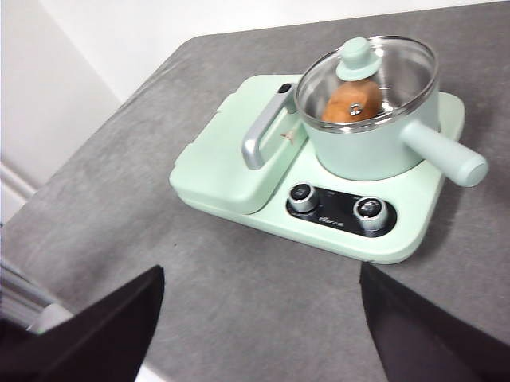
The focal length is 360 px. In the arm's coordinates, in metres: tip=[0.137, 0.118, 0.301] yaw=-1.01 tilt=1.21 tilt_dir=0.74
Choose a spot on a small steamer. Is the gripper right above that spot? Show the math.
Small steamer: pixel (374, 144)
Spot straight below the gripper: below the image
Offset right in the image ≈ 0.056 m
Offset up in the image ≈ 0.236 m
Image right, in the arm's axes = (cos(yaw), sin(yaw)) = (cos(-1.01), sin(-1.01)) = (0.532, -0.847)
Image up, in the arm's axes = (-sin(yaw), cos(yaw)) = (0.847, 0.532)
Move = offset right · image right + offset up · image up = 0.056 · (0.532, -0.847) + 0.236 · (0.847, 0.532) = (0.230, 0.078) m
Goal = tip + move = (0.137, 0.118) + (0.230, 0.078) = (0.367, 0.196) m
Length of the move = √(0.230² + 0.078²) = 0.243 m
Lined up (within 0.02 m)? 0.243 ≥ 0.02, so no
